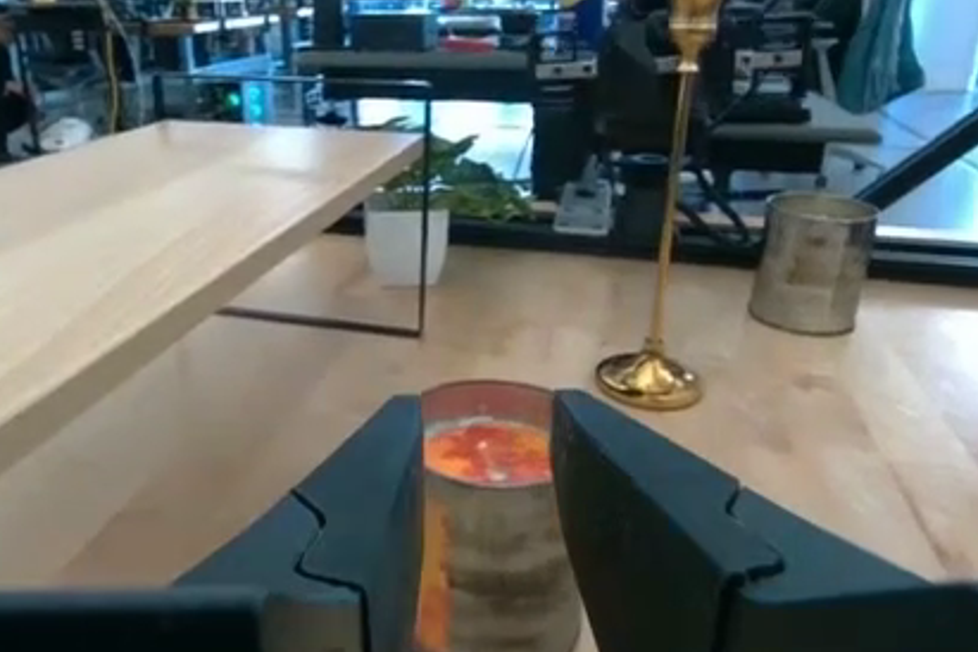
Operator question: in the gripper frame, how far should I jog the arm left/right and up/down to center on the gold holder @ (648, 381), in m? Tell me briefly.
You'd move 0.136 meters to the right and 0.162 meters down.
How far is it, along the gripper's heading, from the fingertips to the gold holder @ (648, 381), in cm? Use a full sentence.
Counting only the direction the gripper points, the gold holder @ (648, 381) is ahead of the jaw tips by 32.7 centimeters.
